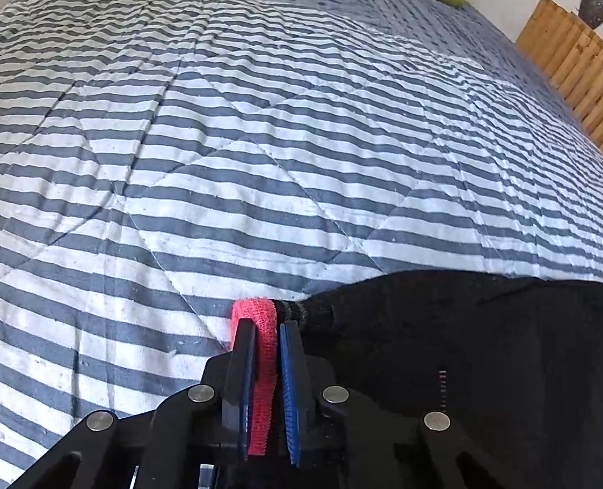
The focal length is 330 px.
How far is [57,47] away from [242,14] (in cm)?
21.9

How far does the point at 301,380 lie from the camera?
84mm

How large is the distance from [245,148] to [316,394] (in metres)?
0.18

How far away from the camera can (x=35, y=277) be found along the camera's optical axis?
5.30 inches

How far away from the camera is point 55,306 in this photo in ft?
0.43

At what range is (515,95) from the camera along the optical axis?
44.8cm

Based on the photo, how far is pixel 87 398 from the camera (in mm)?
118

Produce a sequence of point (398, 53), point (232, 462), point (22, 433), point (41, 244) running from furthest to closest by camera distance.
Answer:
1. point (398, 53)
2. point (41, 244)
3. point (22, 433)
4. point (232, 462)

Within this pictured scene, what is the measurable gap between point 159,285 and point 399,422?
0.13 meters

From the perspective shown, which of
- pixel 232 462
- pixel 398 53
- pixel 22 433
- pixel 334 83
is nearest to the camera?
pixel 232 462

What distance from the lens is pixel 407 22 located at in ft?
1.70

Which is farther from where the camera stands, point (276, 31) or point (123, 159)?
point (276, 31)

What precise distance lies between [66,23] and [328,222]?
0.40 meters

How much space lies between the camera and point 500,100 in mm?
396

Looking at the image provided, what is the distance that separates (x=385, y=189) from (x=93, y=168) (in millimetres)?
199

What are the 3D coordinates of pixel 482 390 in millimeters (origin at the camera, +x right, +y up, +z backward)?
(103, -80, -153)

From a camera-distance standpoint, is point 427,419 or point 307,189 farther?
point 307,189

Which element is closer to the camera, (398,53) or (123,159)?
(123,159)

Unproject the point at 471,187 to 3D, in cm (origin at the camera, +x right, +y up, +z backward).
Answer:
(15.1, 4.9, -26.2)

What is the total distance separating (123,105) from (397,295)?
23.1cm

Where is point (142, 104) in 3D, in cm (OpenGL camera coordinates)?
(-11.8, 10.7, -21.4)

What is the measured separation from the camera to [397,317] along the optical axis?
0.534 feet

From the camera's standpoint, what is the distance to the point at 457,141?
0.965 ft
